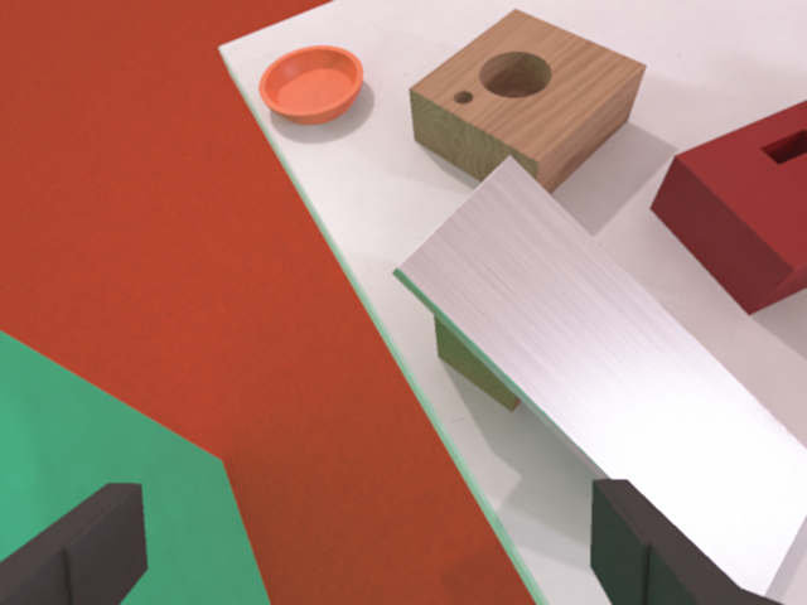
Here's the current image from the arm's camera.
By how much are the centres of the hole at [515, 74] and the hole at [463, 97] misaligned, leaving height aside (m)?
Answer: About 0.04 meters.
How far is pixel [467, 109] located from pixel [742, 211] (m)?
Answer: About 0.16 meters.
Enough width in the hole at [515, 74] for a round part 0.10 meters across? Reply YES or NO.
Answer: NO.
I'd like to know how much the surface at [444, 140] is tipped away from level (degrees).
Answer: About 90 deg.
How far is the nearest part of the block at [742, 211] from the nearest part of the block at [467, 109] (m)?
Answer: About 0.05 meters.
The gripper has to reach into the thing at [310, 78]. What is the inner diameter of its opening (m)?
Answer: About 0.07 meters.
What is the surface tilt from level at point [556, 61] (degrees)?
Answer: About 1 deg.
